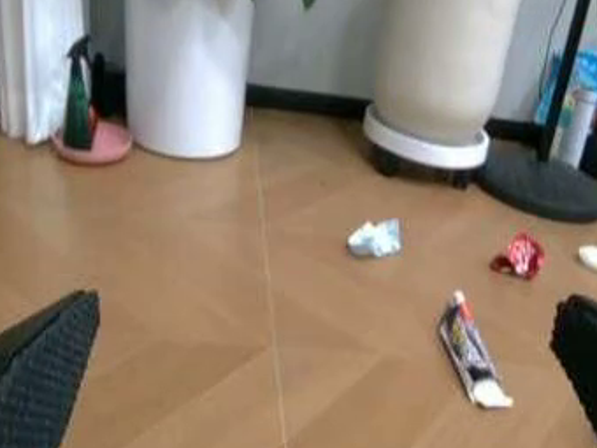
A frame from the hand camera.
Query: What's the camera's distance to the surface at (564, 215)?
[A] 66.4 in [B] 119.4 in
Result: A
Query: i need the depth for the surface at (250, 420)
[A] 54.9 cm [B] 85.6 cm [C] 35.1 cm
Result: B
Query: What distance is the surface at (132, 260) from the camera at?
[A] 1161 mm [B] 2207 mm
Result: A
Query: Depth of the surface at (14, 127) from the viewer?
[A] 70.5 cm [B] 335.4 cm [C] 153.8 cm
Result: C
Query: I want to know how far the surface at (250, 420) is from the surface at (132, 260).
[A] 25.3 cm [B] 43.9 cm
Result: B
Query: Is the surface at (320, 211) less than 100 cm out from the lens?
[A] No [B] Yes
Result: A
